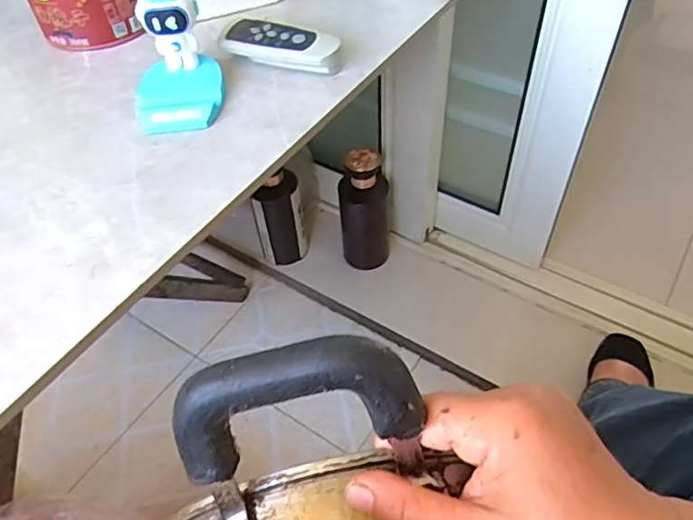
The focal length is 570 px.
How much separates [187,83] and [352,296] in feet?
1.887

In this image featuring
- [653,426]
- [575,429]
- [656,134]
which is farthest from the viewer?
[656,134]

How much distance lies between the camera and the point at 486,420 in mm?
218

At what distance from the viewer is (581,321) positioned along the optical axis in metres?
0.879

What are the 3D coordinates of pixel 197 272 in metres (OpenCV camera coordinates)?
(-0.236, 0.019, 0.898)

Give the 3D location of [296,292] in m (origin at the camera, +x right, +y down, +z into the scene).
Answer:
(-0.084, 0.055, 0.961)

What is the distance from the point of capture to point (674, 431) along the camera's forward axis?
451 mm

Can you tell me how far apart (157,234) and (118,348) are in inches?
25.19

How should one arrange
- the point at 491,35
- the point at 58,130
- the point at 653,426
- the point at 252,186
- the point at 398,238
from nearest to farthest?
1. the point at 252,186
2. the point at 58,130
3. the point at 653,426
4. the point at 491,35
5. the point at 398,238

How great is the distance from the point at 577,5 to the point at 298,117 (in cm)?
41.1

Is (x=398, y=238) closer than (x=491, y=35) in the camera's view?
No

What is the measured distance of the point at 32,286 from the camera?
12.68 inches

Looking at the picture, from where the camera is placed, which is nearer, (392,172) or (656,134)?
(392,172)

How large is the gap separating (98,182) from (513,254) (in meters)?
0.717

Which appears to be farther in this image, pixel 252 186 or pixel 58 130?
pixel 58 130

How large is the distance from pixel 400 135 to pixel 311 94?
16.65 inches

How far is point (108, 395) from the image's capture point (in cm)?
87.8

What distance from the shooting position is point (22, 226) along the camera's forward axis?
1.160ft

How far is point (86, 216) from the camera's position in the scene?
1.164ft

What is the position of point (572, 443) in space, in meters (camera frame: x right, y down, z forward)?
(0.086, 0.070, 0.215)

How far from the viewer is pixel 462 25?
74.9cm

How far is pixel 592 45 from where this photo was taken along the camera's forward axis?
0.652 metres

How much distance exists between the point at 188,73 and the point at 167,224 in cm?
15.5
